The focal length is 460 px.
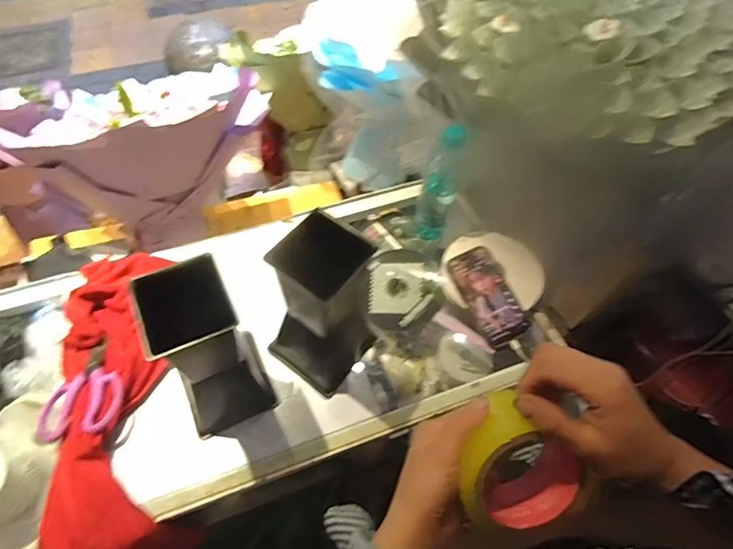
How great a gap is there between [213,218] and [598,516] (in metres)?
1.30

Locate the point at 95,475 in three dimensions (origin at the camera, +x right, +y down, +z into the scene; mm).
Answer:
(-326, 241, 526)

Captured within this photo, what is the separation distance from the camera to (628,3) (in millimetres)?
628

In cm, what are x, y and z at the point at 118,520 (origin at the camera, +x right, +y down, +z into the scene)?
(-28.9, 28.7, 51.3)

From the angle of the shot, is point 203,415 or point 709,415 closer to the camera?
point 203,415

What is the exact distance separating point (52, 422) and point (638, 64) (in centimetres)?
92.4

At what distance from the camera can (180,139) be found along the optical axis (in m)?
0.90

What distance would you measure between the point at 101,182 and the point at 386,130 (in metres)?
0.66

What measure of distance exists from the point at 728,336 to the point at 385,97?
793 mm

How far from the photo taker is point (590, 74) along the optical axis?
591mm

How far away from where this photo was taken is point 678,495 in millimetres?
325

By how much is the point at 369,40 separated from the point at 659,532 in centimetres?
137.8

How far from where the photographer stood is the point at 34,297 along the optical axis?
2.238 feet

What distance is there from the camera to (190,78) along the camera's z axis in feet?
4.59

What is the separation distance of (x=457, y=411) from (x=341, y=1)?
131.9cm

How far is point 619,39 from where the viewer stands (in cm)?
59.1

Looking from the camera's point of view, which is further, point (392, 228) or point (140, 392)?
point (392, 228)

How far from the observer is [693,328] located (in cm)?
91.0

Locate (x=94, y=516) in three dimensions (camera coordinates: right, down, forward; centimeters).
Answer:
(-31.4, 28.0, 50.6)

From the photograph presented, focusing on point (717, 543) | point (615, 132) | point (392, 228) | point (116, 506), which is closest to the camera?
point (717, 543)

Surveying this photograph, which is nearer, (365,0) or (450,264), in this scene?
(450,264)

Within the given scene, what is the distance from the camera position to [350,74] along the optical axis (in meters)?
1.05

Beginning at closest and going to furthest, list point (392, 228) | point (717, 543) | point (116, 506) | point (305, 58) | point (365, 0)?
point (717, 543)
point (116, 506)
point (392, 228)
point (305, 58)
point (365, 0)
